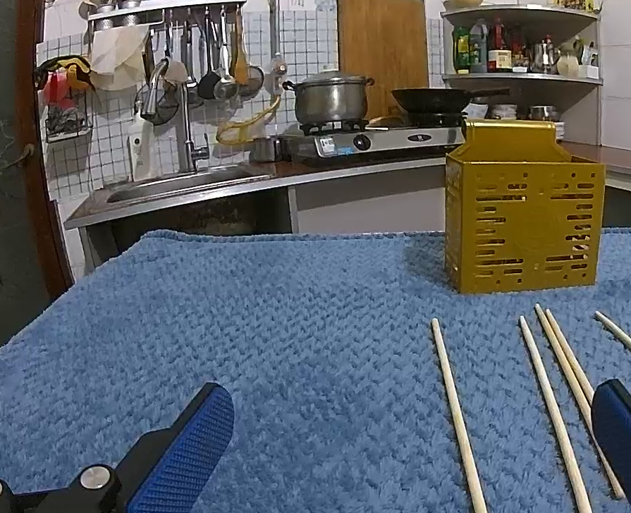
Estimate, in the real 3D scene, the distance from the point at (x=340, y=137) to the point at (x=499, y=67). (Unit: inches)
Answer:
38.2 in
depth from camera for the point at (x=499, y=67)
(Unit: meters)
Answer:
1.678 m
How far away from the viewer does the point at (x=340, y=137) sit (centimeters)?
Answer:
125.3 cm
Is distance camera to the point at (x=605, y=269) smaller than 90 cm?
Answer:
Yep
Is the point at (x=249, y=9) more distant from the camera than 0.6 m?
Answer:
Yep
